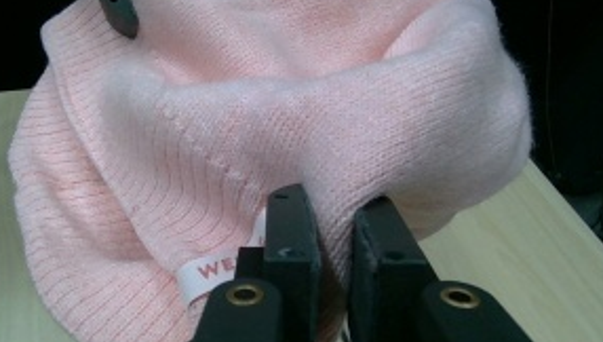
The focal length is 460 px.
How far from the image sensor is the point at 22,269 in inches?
14.23

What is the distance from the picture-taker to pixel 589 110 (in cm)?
133.5

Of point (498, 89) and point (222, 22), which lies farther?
point (222, 22)

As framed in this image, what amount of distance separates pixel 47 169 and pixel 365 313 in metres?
0.131

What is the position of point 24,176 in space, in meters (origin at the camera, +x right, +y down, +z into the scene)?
(-0.098, 0.002, 0.157)

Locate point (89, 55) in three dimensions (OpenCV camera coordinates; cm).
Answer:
(-8.1, -4.4, 17.3)

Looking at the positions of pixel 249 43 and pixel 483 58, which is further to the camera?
pixel 249 43

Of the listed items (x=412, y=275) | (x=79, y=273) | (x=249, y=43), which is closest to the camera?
(x=412, y=275)

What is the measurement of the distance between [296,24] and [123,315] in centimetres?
11.6

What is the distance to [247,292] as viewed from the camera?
0.228ft

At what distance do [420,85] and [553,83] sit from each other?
1.503 m

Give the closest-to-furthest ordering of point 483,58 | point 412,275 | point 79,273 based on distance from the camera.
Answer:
point 412,275 → point 483,58 → point 79,273

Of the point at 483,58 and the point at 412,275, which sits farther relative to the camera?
the point at 483,58

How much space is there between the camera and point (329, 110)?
0.100 m

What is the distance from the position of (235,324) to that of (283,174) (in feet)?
0.180

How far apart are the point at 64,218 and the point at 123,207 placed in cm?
2.1

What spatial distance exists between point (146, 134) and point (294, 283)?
0.249 feet

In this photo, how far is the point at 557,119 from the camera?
4.641 ft

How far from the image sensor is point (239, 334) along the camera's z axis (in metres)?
0.059

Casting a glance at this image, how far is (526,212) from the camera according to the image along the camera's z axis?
19.06 inches

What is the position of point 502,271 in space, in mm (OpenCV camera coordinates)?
(186, 93, 430)

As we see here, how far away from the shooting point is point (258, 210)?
0.405ft

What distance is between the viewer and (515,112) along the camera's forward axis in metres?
0.119
